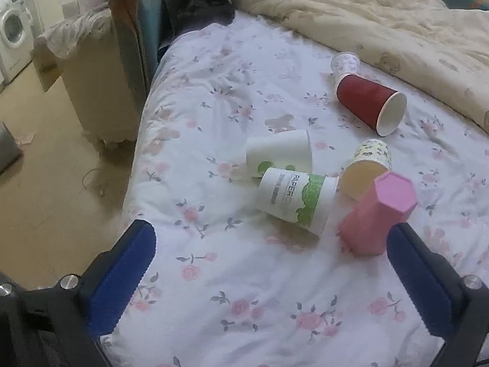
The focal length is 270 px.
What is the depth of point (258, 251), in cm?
28.7
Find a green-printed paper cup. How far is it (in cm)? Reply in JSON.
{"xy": [299, 197], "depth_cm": 28.5}
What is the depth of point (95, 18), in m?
0.63
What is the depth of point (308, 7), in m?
0.77
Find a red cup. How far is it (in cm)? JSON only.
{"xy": [380, 105], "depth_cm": 42.7}
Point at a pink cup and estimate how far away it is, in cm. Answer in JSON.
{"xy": [390, 200], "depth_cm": 24.4}
